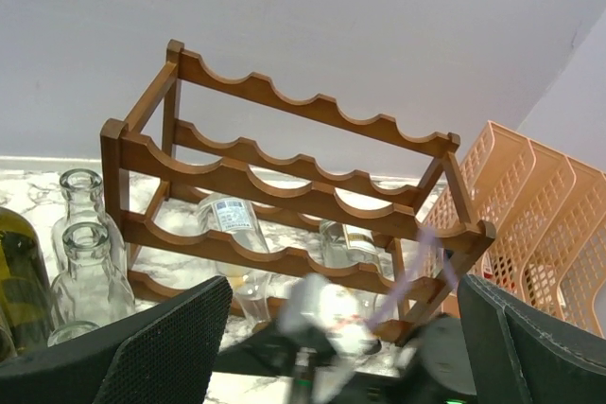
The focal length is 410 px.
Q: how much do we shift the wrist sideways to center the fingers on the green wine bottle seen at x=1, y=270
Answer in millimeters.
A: It's 301 mm left.
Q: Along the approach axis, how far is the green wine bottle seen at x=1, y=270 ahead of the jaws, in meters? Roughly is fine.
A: 0.12 m along the approach axis.
